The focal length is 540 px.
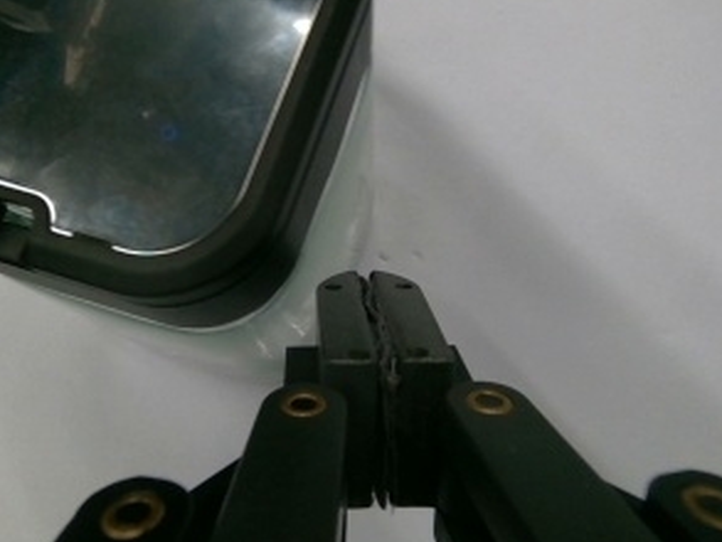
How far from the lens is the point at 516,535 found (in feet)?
0.173

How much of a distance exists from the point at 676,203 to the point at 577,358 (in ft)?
0.181

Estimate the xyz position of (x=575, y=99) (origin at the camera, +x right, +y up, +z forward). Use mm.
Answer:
(66, 53, 172)

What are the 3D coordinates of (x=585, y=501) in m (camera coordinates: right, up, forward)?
(0.022, -0.023, 0.054)

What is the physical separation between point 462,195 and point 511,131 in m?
0.027

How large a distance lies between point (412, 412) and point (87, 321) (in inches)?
4.65

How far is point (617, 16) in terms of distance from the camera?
182 mm

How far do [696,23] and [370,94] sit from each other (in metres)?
0.106

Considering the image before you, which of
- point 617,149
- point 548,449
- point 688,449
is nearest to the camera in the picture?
point 548,449

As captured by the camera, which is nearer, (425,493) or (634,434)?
(425,493)

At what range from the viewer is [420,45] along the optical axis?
181 millimetres

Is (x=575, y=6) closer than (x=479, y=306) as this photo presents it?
No

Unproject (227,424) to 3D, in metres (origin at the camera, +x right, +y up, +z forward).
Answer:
(-0.037, -0.042, 0.144)

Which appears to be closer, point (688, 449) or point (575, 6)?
point (688, 449)

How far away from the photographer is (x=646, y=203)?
161 millimetres

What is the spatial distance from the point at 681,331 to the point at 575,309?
27 mm

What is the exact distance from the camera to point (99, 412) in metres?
0.145

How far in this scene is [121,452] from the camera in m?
0.142

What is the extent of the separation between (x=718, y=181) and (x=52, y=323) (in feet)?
0.655

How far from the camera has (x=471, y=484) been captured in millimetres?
63

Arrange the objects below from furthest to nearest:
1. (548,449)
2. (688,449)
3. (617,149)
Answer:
1. (617,149)
2. (688,449)
3. (548,449)

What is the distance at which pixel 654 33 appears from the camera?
17.9 centimetres

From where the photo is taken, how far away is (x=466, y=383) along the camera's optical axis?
7.6 centimetres
